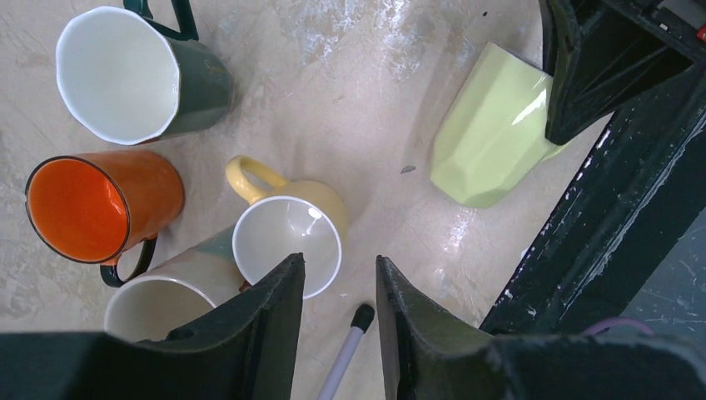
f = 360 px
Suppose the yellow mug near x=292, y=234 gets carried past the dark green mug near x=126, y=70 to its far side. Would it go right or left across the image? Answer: left
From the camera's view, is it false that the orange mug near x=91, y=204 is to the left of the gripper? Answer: no
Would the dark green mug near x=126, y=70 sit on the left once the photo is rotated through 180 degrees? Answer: no
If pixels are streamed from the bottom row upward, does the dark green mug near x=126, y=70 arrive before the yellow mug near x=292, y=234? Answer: no
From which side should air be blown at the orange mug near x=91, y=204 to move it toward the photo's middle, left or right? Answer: left
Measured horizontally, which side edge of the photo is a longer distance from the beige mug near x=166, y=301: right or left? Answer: right
